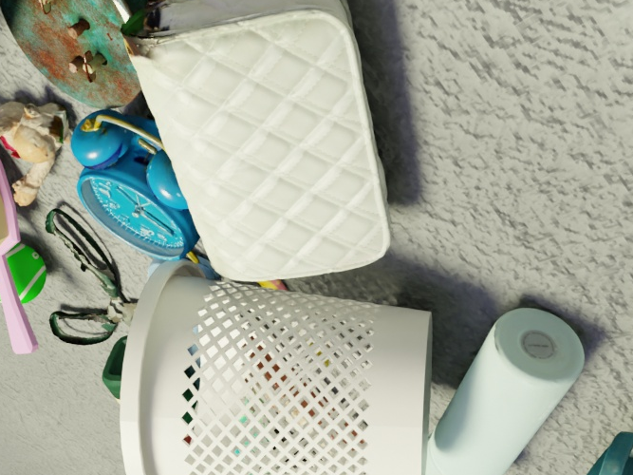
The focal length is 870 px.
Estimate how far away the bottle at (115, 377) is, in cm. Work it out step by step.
Edge pixels: (106, 359), (191, 396)
Actual span ≈ 9.3 cm
Span in the image = √((191 − 106)² + (396 − 359)²) = 93 px
Distance from the camera = focal length × actual span ÷ span in the image = 870 × 9.3 ÷ 93 = 87.0 cm
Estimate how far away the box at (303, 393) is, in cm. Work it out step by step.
Edge pixels: (291, 337), (291, 454)
Actual span ≈ 11.0 cm
Span in the image = 454 − 337 = 117 px
Distance from the camera = focal length × actual span ÷ span in the image = 870 × 11.0 ÷ 117 = 81.8 cm
